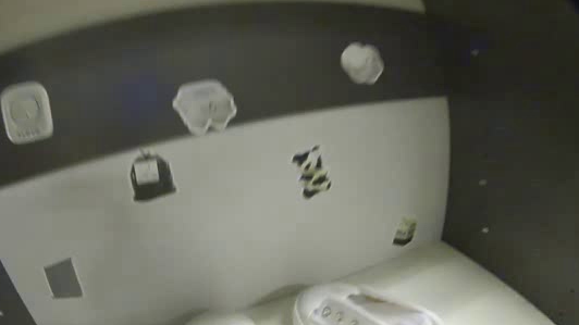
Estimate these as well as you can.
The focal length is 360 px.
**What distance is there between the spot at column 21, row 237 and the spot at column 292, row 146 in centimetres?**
24.8 cm

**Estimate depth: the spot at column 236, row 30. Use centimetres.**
27.3 cm

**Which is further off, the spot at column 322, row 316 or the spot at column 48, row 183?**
the spot at column 322, row 316

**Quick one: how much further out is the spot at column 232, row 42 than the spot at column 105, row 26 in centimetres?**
4.7 cm

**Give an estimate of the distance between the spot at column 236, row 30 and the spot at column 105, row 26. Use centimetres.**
10.4 cm

